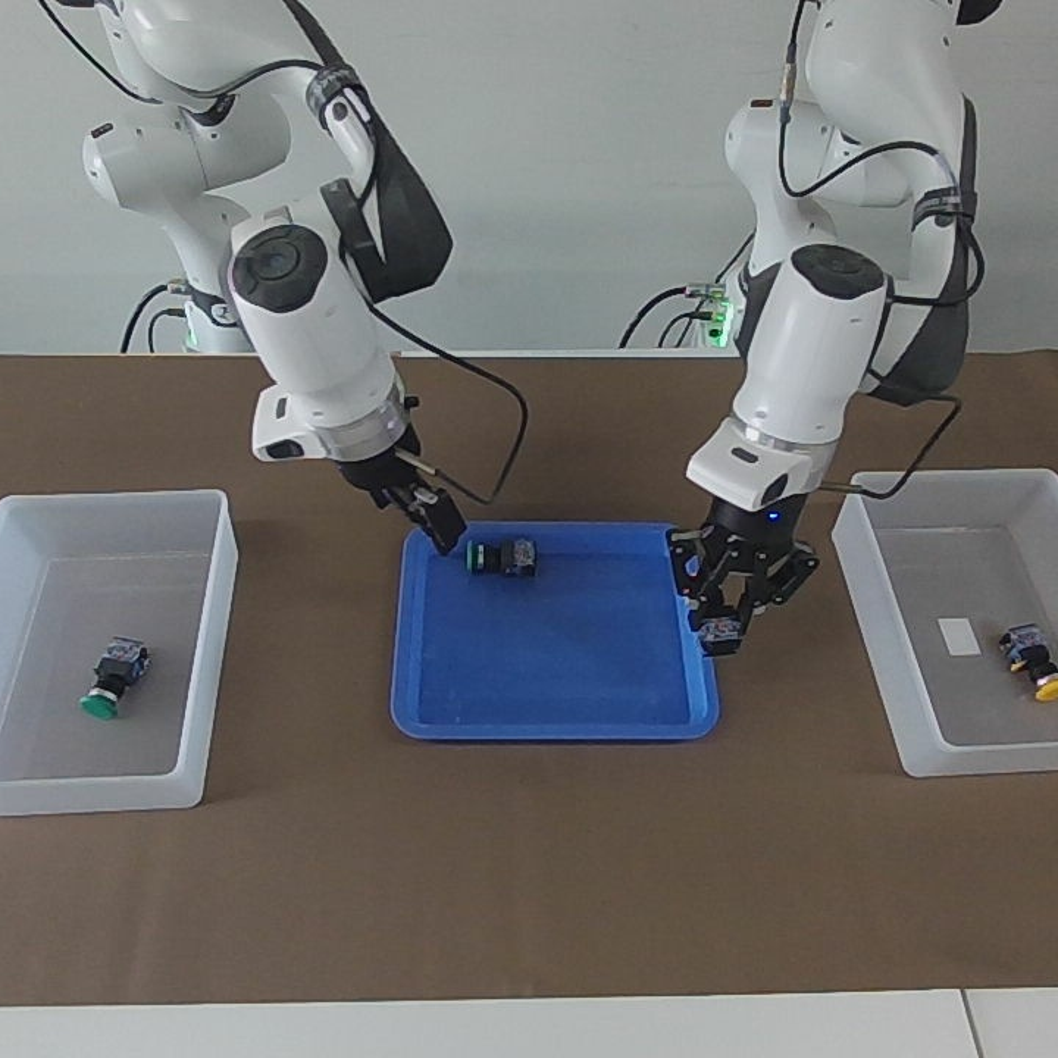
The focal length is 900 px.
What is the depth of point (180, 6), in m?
0.687
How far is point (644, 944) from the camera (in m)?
0.807
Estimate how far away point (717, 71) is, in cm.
157.7
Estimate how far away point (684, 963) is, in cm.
79.9
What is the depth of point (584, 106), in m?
1.623
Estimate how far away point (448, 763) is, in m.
0.902
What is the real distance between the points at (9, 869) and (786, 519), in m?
0.768
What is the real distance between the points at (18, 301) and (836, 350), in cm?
183.5
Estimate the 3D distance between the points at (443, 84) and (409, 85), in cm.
5.9
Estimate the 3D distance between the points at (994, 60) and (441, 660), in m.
1.469
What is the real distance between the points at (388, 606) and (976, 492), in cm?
69.3
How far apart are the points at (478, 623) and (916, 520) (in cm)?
53.8
